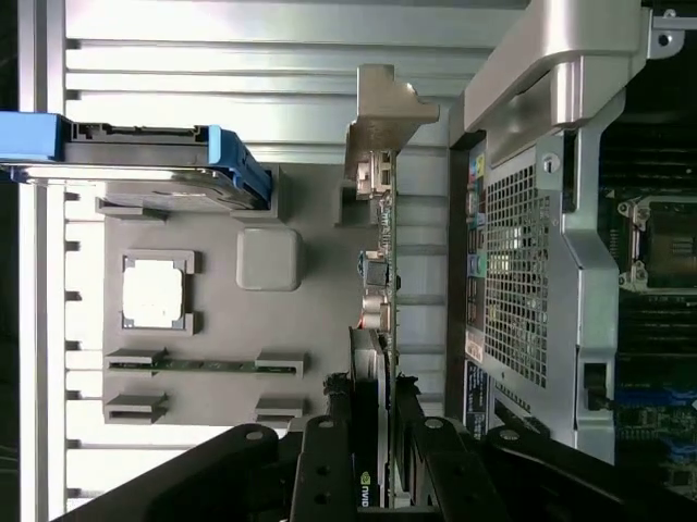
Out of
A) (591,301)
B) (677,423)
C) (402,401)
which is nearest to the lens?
(402,401)

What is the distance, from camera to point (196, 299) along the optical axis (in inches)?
13.02

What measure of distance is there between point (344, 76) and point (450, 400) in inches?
10.44

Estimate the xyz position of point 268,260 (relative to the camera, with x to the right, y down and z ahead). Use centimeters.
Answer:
(-3.6, -0.3, 19.5)

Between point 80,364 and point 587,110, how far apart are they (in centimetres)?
38.1

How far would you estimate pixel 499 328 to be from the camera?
25.9 centimetres

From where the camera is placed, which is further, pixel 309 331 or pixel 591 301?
pixel 309 331

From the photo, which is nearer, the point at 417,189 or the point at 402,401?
the point at 402,401

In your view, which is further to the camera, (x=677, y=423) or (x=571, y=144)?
(x=677, y=423)

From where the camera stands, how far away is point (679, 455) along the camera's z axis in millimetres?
328

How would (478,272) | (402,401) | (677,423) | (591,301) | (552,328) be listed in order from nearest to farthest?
1. (402,401)
2. (591,301)
3. (552,328)
4. (478,272)
5. (677,423)

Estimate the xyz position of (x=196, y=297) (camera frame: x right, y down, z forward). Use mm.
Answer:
(-117, 24, 331)

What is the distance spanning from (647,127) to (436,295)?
0.204 m

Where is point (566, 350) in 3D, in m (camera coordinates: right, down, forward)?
(0.094, 0.036, 0.182)

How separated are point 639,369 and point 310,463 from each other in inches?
13.17

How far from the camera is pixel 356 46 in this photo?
33.4cm

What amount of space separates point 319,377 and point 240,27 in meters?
0.282

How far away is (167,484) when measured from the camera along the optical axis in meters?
0.080

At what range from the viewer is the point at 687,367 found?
326 millimetres

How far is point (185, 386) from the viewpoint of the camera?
33.2 cm

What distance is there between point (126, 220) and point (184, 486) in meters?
0.292

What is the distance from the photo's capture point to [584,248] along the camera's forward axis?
0.596 feet

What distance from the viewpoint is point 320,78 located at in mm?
335
